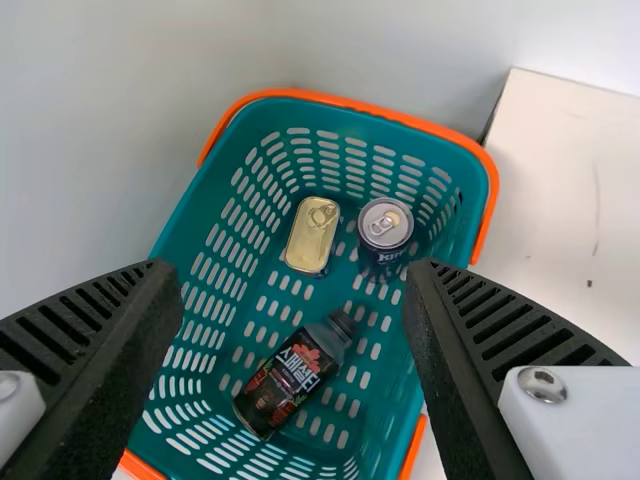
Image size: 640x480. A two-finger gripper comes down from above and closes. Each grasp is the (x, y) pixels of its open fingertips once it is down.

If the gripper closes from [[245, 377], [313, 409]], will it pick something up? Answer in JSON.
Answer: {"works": true}

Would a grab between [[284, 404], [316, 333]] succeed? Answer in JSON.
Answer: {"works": false, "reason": "too_narrow"}

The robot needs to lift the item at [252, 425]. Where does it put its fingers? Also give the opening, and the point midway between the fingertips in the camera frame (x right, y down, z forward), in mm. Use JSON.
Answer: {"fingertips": [[276, 340], [326, 397]], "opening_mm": 87, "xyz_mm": [-22, 157, 456]}

